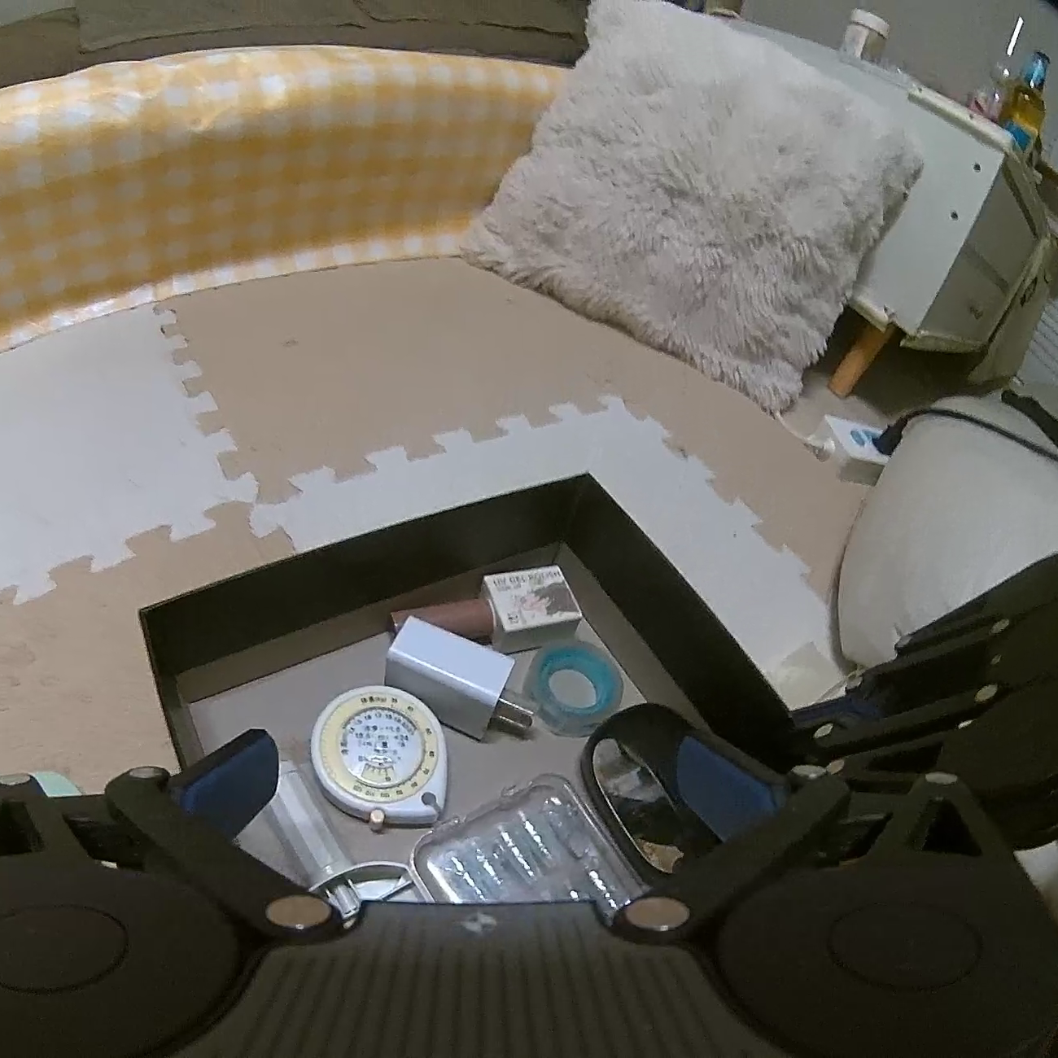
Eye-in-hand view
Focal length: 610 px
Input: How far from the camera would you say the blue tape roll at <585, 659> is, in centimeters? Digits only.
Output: 27.3
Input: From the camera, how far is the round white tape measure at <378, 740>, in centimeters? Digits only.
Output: 22.1
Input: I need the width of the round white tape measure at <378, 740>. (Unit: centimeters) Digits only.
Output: 5.0
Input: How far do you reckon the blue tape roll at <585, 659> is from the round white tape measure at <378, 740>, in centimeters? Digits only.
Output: 10.4
